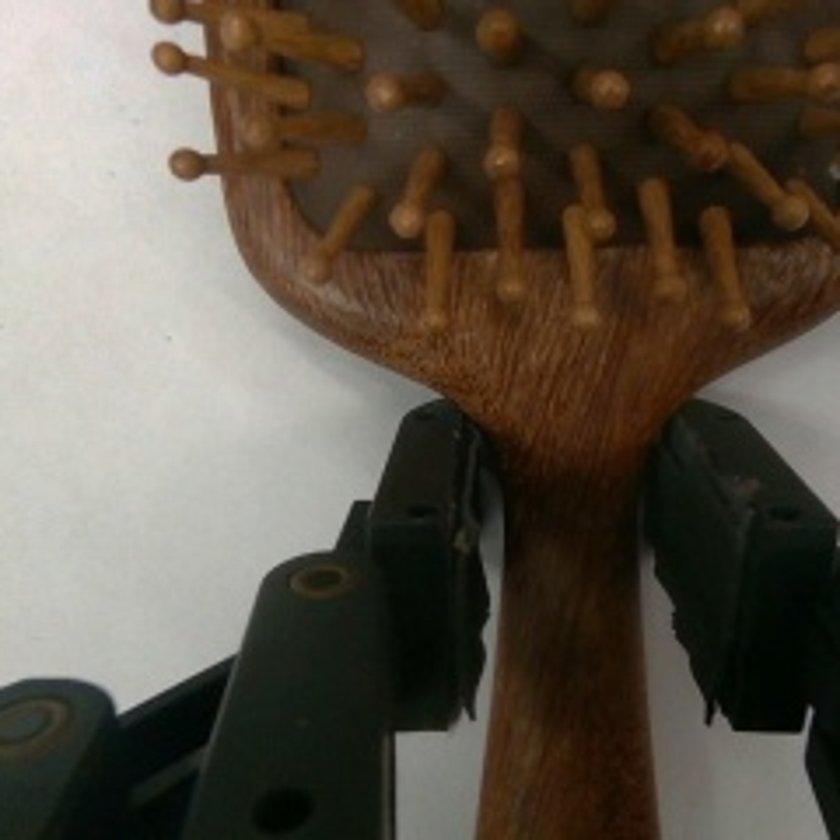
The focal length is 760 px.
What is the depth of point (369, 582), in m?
0.064
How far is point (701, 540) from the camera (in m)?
0.074
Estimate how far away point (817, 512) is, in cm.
6.7
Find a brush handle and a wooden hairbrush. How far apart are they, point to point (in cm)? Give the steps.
Brush handle: at (568, 761), depth ≈ 8.5 cm
Wooden hairbrush: at (568, 194), depth ≈ 7.0 cm
Offset across the image ≈ 5.9 cm
Depth offset = 8.5 - 7.0 = 1.5 cm
Straight-line distance = sqrt(offset across the image^2 + depth offset^2) = sqrt(5.9^2 + 1.5^2) = 6.1 cm
